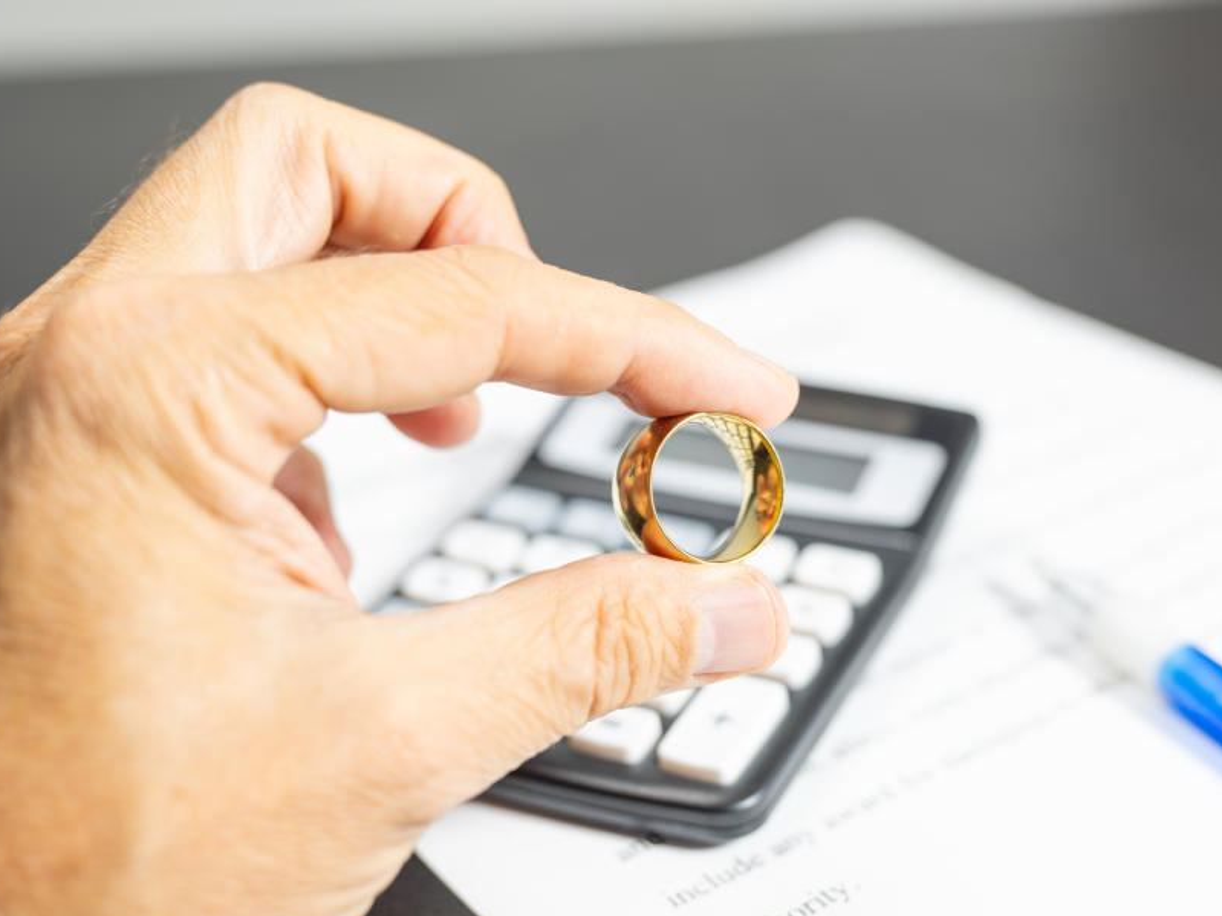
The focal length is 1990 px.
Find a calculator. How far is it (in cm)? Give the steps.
Location: (809, 555)
Edges: (488, 794), (965, 413)
Apparent size = √((965 − 488)² + (794 − 413)²) = 610 px
Physical size ≈ 10.5 cm
Depth = focal length × physical size ÷ apparent size = 1990 × 10.5 ÷ 610 = 34.3 cm
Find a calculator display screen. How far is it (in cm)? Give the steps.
Location: (791, 459)
Edges: (623, 435), (861, 474)
Apparent size = √((861 − 623)² + (474 − 435)²) = 241 px
Physical size ≈ 4.6 cm
Depth = focal length × physical size ÷ apparent size = 1990 × 4.6 ÷ 241 = 38.0 cm
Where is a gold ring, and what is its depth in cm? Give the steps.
Location: (751, 480)
Edges: (612, 490), (785, 482)
Apparent size = √((785 − 612)² + (490 − 482)²) = 173 px
Physical size ≈ 2.6 cm
Depth = focal length × physical size ÷ apparent size = 1990 × 2.6 ÷ 173 = 29.9 cm
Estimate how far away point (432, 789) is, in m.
0.258
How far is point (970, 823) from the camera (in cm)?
29.8
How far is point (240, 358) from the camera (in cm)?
25.4
